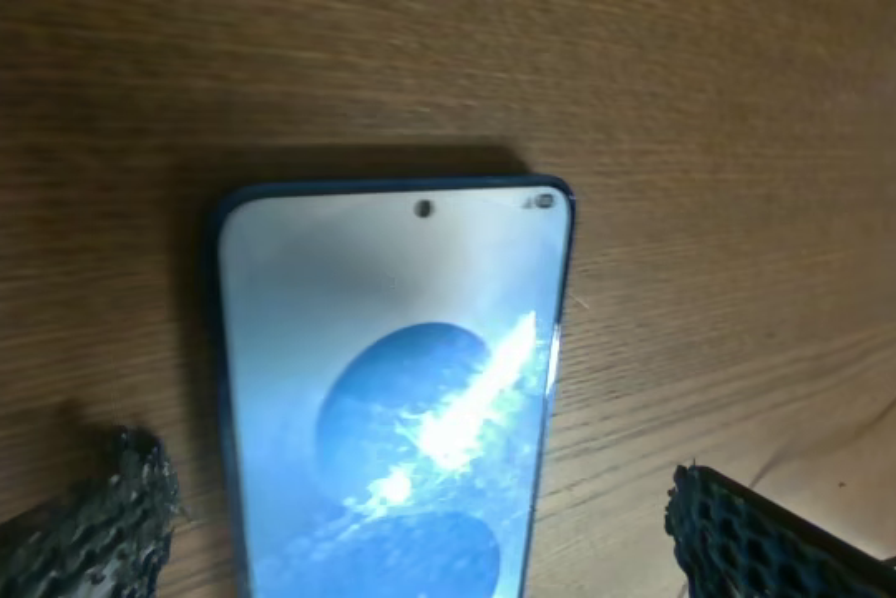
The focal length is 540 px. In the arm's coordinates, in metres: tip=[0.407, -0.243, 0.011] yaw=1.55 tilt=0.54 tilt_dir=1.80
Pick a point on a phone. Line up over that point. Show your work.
Phone: pixel (390, 279)
Going straight down, the gripper lands at: (385, 444)
Error right in the image ≈ 0.001 m
Error up in the image ≈ 0.034 m
Image right, in the arm's axes = (cos(yaw), sin(yaw)) = (cos(1.55), sin(1.55)) = (0.021, 1.000)
Image up, in the arm's axes = (-sin(yaw), cos(yaw)) = (-1.000, 0.021)
Move = error right × image right + error up × image up = 0.001 × (0.021, 1.000) + 0.034 × (-1.000, 0.021) = (-0.034, 0.002) m
Goal = tip + move = (0.407, -0.243) + (-0.034, 0.002) = (0.373, -0.241) m
Distance to move = √((-0.034)² + 0.002²) = 0.034 m
Lined up before moving (within 0.02 m)? 0.034 ≥ 0.02, so no
